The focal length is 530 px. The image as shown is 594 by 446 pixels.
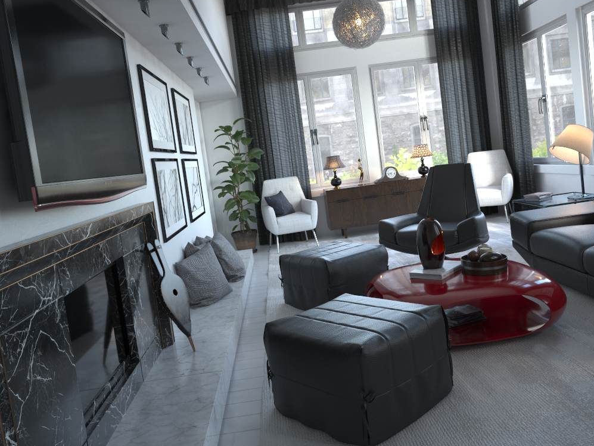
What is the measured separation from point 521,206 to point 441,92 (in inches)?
67.1

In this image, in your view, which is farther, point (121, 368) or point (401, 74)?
point (401, 74)

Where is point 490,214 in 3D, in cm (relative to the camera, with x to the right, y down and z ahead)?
(247, -11, 673)

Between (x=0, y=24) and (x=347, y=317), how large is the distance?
1568 millimetres

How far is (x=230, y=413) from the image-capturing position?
2.31m

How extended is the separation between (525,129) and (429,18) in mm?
1890

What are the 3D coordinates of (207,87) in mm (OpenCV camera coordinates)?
(-941, -1411, 5462)

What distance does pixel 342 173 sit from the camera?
678 cm

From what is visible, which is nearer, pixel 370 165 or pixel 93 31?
pixel 93 31

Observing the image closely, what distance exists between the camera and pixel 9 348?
1310 mm

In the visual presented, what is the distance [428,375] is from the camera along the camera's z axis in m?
2.08

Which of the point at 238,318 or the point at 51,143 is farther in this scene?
the point at 238,318

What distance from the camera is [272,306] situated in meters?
3.78

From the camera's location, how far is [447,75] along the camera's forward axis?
21.4 feet

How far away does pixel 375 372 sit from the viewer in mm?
1884

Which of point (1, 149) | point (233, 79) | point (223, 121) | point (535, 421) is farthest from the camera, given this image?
point (223, 121)

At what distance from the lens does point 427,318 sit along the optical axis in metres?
2.11

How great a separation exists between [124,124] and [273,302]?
2.03 m

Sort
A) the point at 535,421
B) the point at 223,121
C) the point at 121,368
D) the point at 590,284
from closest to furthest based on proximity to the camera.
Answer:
1. the point at 535,421
2. the point at 121,368
3. the point at 590,284
4. the point at 223,121

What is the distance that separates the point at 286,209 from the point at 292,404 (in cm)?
410

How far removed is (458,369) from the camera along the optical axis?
2.43 m

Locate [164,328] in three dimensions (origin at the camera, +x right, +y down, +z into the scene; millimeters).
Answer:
(-696, 550, 2790)

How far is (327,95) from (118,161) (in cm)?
488
